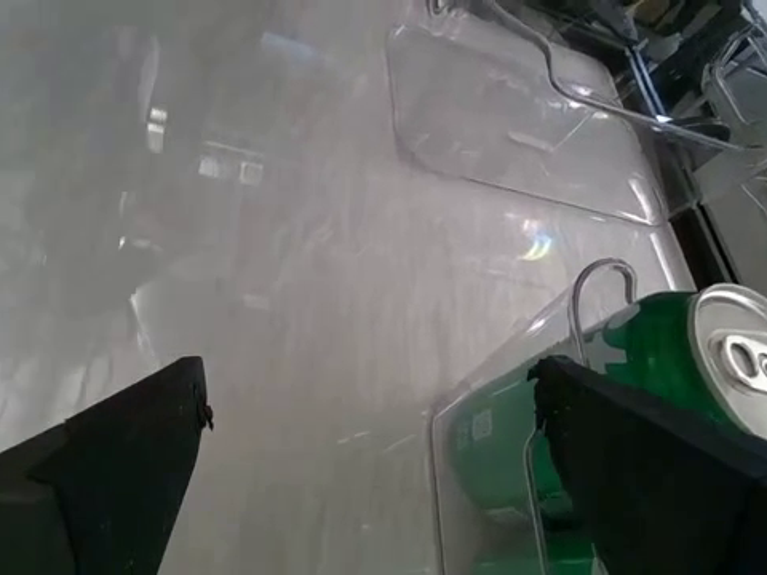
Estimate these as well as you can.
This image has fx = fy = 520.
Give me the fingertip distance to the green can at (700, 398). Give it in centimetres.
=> It's 9.4 cm.
